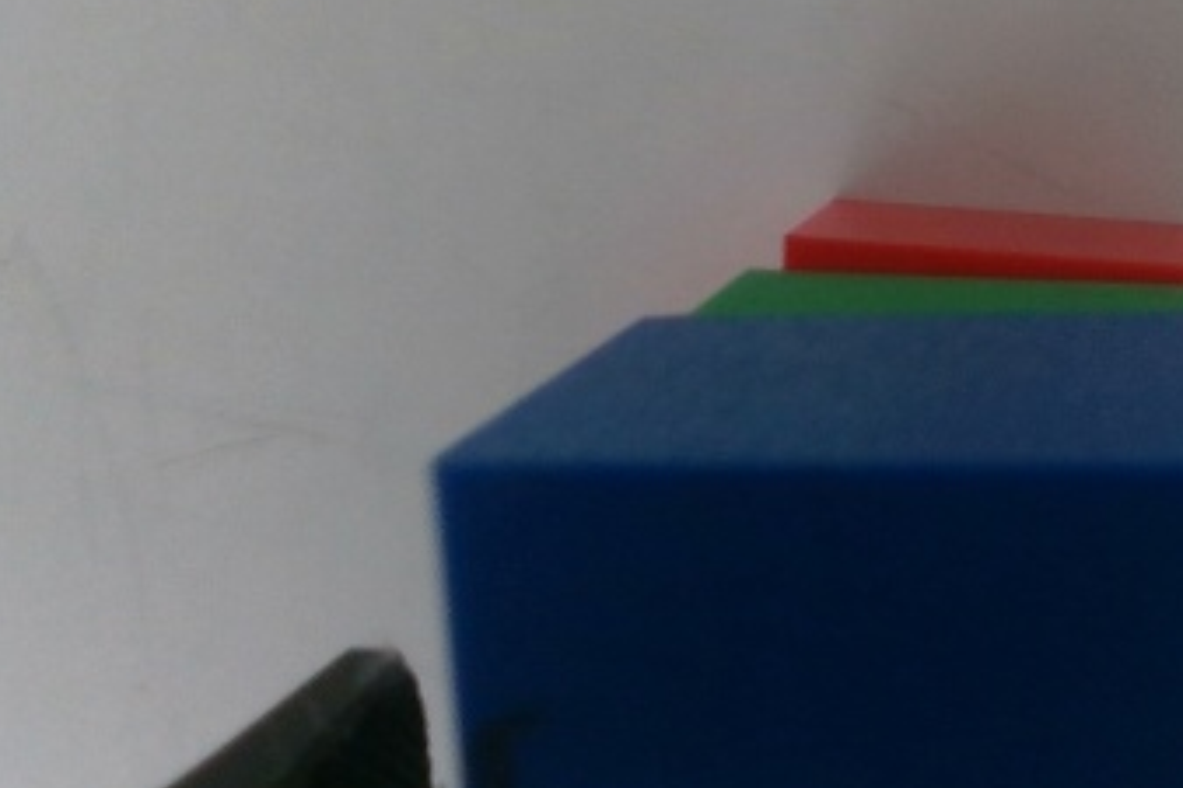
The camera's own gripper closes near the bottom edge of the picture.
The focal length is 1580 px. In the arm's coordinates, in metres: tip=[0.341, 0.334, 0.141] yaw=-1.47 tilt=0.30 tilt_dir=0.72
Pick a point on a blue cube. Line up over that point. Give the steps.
Blue cube: pixel (939, 639)
Spot straight below the gripper: (898, 770)
Gap right in the picture ~ 0.004 m
Gap up in the picture ~ 0.015 m
Picture right, in the arm's axes = (cos(yaw), sin(yaw)) = (cos(-1.47), sin(-1.47)) = (0.101, -0.995)
Picture up, in the arm's axes = (-sin(yaw), cos(yaw)) = (0.995, 0.101)
Move = gap right * picture right + gap up * picture up = 0.004 * (0.101, -0.995) + 0.015 * (0.995, 0.101) = (0.015, -0.002) m
Target = tip + move = (0.341, 0.334) + (0.015, -0.002) = (0.356, 0.332) m
Distance to move = sqrt(0.015**2 + (-0.002)**2) = 0.015 m
Lined up before the move (within 0.02 m)? 0.015 < 0.02, so yes
